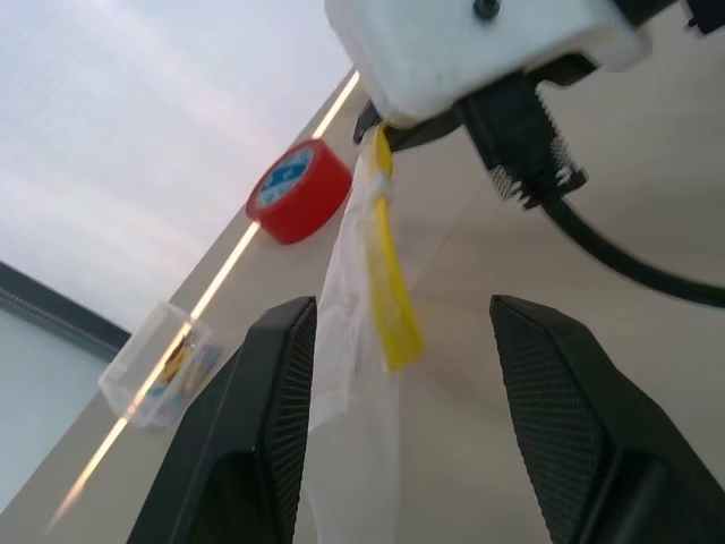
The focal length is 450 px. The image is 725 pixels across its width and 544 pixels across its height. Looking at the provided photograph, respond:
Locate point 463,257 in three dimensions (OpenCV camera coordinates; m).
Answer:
(0.064, -0.010, 0.288)

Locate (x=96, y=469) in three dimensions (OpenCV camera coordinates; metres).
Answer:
(-0.282, 0.208, 0.463)

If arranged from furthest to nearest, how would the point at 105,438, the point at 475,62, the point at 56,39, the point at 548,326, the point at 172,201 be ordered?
1. the point at 172,201
2. the point at 56,39
3. the point at 105,438
4. the point at 475,62
5. the point at 548,326

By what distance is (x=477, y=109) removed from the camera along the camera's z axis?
0.109 meters

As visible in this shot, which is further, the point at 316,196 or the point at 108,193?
the point at 108,193

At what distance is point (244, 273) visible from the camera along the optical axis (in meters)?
0.518

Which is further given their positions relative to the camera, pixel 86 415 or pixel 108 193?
pixel 108 193

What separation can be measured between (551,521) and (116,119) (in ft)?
2.589

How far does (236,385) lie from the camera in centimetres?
6.5

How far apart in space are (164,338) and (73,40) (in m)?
0.475

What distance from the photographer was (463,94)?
10.7cm

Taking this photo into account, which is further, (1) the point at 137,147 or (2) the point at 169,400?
(1) the point at 137,147

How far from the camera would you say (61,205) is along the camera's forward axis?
676 mm

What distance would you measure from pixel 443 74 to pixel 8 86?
0.739 metres

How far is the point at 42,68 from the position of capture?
2.017 feet

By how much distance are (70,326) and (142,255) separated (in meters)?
0.158

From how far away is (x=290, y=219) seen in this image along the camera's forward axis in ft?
1.490

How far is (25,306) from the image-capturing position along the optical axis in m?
0.678

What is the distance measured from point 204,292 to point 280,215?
0.183 metres

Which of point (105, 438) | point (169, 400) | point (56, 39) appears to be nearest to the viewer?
point (169, 400)

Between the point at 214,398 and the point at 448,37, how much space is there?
88 millimetres

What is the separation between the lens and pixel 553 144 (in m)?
0.111

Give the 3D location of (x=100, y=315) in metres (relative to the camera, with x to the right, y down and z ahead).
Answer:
(-0.448, 0.073, 0.750)
